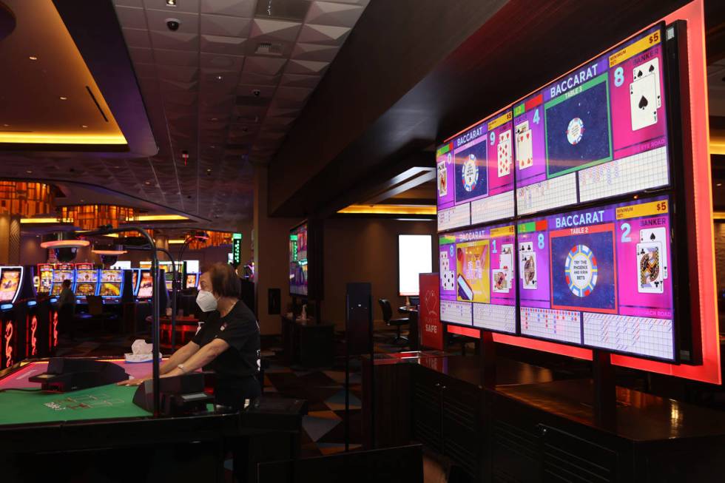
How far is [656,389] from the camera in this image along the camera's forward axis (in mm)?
4555

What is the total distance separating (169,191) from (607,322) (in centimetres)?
1288

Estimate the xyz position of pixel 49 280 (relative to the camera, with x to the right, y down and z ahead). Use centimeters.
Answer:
(-840, 105, 1451)

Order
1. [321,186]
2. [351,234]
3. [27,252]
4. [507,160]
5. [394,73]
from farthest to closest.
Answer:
[27,252] > [351,234] > [321,186] > [394,73] > [507,160]

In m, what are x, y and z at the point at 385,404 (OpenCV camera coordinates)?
(0.15, 1.07, 3.57)

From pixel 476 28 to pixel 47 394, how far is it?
2.65m

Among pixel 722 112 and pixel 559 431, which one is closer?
pixel 559 431

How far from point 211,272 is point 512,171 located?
1.85 m

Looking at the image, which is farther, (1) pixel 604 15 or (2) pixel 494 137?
(2) pixel 494 137

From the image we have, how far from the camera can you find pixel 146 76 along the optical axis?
18.6ft

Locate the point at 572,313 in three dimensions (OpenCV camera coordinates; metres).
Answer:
(0.87, 0.30, 2.25)

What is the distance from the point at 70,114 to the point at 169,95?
6.93 feet

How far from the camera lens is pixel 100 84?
214 inches

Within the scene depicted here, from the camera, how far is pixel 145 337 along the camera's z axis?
1188cm

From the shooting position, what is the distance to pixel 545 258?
2447 mm

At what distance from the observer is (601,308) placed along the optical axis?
2.08 m

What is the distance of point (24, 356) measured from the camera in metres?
7.71

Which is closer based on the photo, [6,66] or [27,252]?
[6,66]

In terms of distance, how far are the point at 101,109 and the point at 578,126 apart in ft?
21.9

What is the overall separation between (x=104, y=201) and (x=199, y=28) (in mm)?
12182

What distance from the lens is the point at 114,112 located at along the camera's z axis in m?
6.40

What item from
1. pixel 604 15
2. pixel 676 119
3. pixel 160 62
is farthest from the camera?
pixel 160 62

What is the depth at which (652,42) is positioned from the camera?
186 cm
